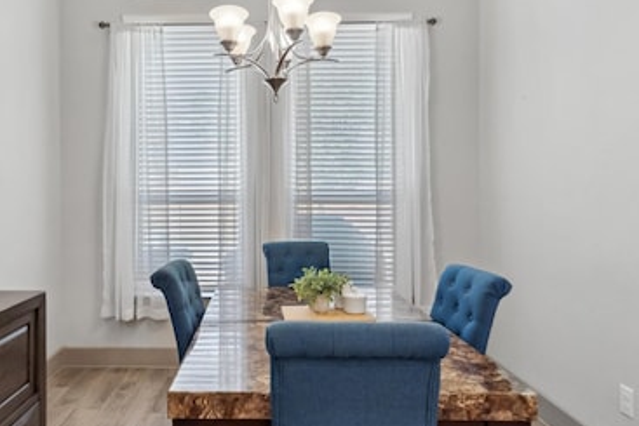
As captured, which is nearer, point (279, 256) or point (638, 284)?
point (638, 284)

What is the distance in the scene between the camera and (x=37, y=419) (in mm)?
2494

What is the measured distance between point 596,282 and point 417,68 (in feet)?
6.58

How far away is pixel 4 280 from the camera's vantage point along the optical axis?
2999 mm

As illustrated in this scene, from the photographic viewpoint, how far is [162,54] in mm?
3907

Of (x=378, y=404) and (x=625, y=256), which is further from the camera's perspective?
(x=625, y=256)

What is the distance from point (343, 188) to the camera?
4.14 meters

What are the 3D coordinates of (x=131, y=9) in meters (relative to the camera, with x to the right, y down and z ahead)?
(-1.45, -1.56, 3.93)

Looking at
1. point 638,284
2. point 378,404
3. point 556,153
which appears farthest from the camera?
point 556,153

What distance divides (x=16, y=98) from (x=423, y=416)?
3083 mm

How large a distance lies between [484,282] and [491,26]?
2.44 m

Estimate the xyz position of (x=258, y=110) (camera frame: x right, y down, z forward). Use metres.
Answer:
(-0.47, -0.78, 4.01)

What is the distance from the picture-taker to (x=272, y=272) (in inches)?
136

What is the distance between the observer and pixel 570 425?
303 centimetres

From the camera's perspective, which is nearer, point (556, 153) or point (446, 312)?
point (446, 312)

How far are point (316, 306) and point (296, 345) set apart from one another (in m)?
1.03

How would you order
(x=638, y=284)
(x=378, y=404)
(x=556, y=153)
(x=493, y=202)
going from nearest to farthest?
(x=378, y=404) < (x=638, y=284) < (x=556, y=153) < (x=493, y=202)

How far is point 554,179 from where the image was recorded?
3.18 m

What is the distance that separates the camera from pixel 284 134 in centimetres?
405

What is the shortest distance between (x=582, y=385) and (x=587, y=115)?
4.46 ft

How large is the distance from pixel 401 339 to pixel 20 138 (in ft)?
9.74

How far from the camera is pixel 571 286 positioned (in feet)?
9.91

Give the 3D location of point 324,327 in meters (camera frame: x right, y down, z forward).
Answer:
(0.01, 0.27, 1.28)
